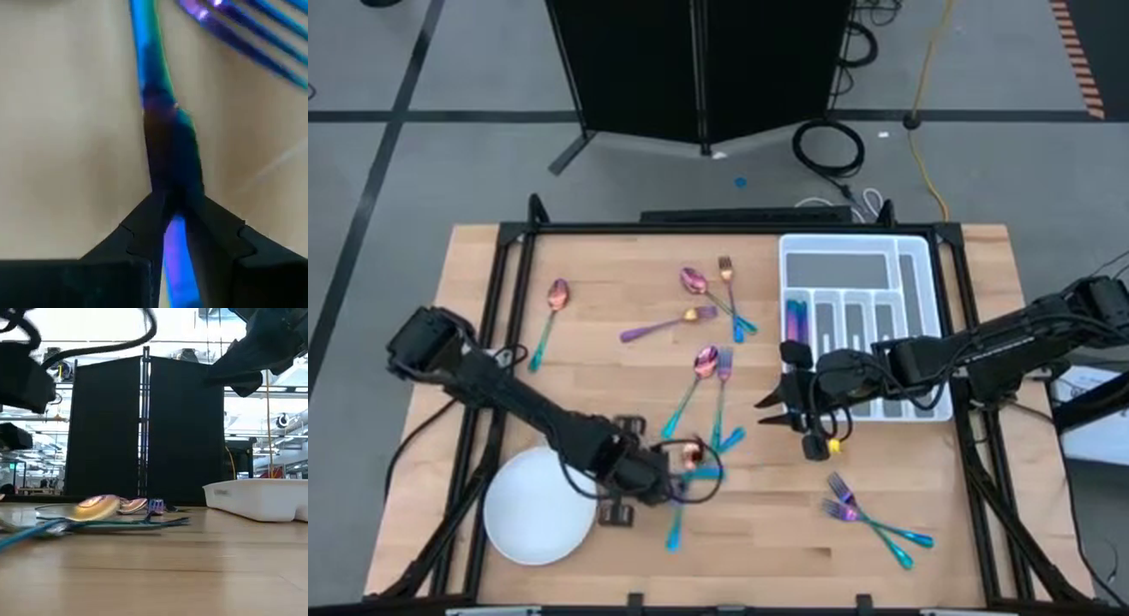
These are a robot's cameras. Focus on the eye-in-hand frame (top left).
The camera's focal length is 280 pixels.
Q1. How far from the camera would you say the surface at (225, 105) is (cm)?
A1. around 9 centimetres

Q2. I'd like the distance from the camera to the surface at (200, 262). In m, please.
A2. around 0.08 metres

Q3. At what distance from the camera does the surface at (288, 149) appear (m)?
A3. around 0.09 metres

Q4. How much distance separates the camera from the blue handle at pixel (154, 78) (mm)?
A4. around 86 millimetres

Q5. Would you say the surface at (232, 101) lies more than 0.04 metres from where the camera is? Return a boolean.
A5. true

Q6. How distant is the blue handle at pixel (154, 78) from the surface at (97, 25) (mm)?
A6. around 23 millimetres

